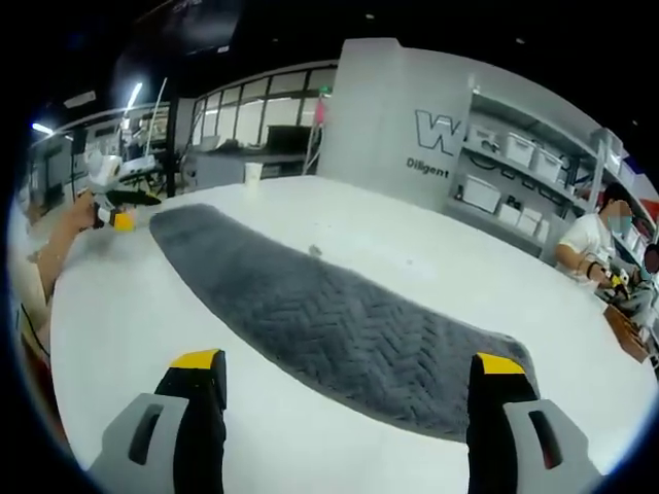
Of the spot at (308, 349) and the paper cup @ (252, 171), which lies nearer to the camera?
spot at (308, 349)

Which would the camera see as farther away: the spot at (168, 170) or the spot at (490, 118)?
spot at (490, 118)

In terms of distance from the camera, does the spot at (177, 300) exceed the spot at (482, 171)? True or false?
False

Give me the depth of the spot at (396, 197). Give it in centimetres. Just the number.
261.9

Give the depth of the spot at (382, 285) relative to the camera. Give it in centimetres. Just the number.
33.1

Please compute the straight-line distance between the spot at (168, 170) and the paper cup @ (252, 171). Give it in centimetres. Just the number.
32.5

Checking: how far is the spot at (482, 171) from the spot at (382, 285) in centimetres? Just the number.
247.5

